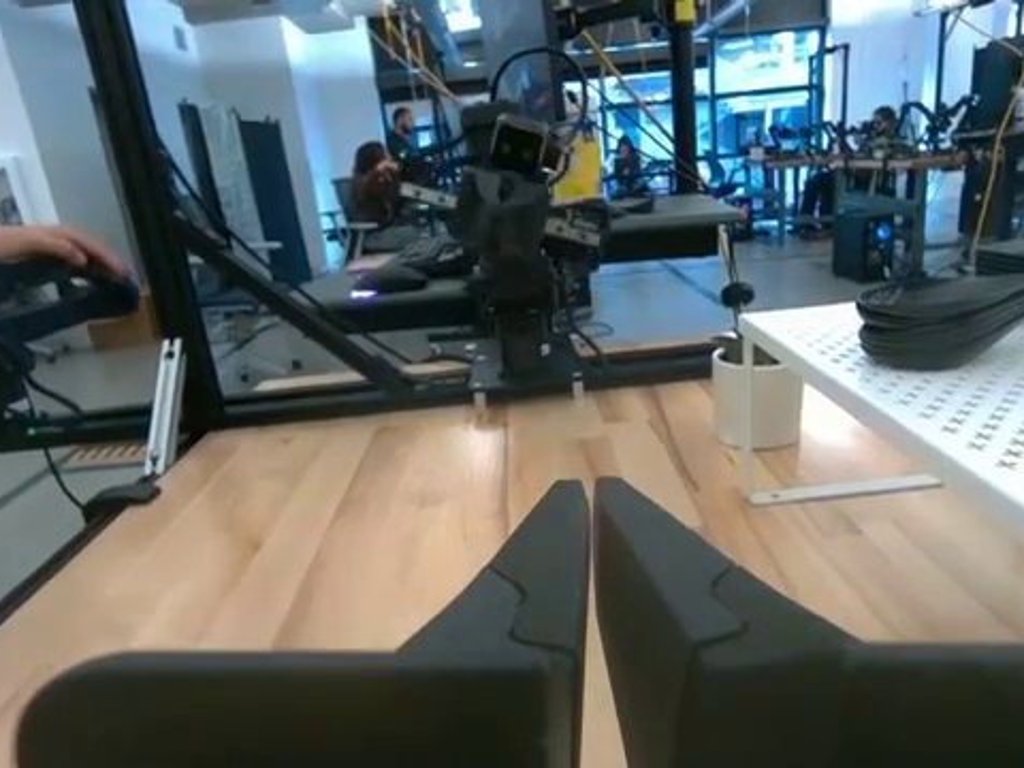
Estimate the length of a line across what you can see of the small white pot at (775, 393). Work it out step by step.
Real size: about 7.0 cm
Edge pixels: (714, 397), (801, 405)
Size in pixels = sqrt((801 - 714)^2 + (405 - 397)^2) = 87 px
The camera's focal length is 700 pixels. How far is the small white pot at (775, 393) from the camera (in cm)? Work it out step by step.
Depth = focal length * real size / size in pixels = 700 * 7.0 / 87 = 56.3 cm
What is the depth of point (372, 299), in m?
1.09
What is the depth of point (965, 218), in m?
4.11
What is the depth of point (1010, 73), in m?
3.86
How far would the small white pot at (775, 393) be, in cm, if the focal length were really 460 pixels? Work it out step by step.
Depth = focal length * real size / size in pixels = 460 * 7.0 / 87 = 37.0 cm
